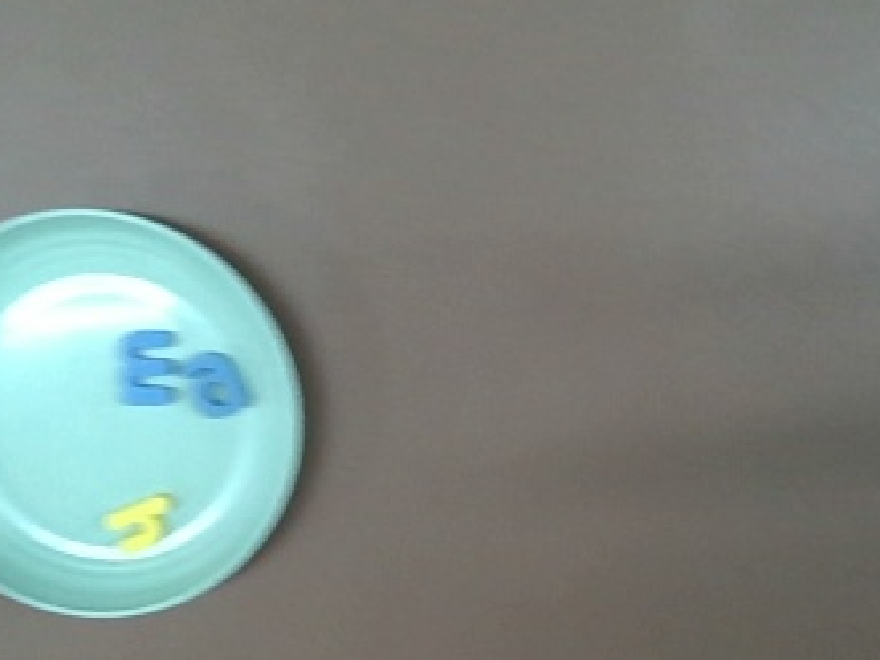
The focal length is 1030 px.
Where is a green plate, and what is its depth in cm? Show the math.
Location: (94, 396)
Edges: (90, 210), (90, 613)
Apparent span = 613 - 210 = 403 px
True span ≈ 19.9 cm
Depth = focal length * true span / apparent span = 1030 * 19.9 / 403 = 50.9 cm
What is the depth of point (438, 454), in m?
0.53
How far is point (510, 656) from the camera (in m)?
0.55
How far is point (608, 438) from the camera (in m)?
0.53
